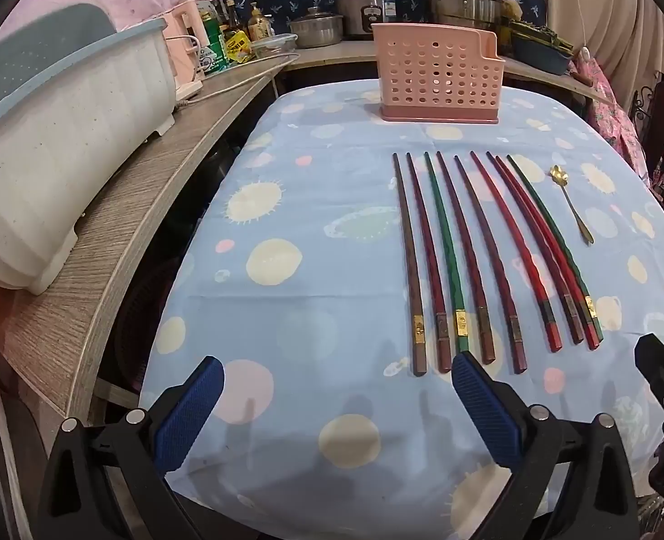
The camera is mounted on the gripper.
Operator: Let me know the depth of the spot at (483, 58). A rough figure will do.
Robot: About 25 centimeters from the camera.
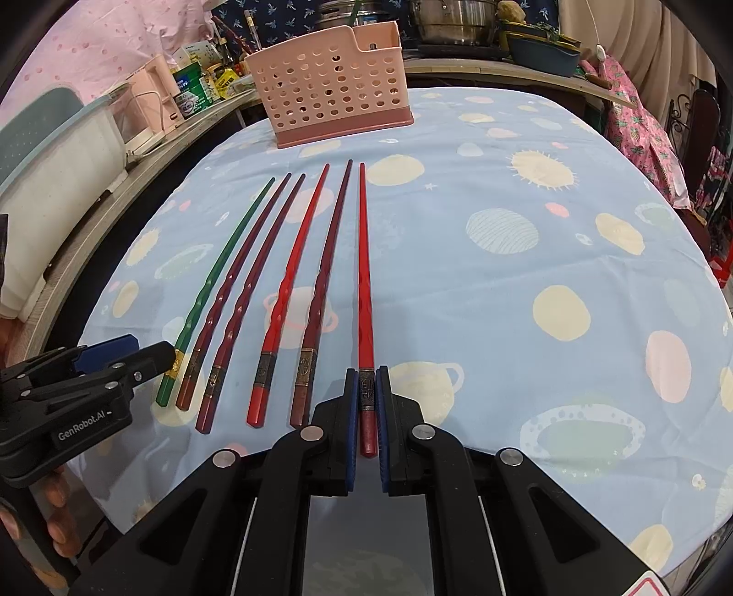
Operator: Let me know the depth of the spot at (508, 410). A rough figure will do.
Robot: About 11 centimeters from the camera.
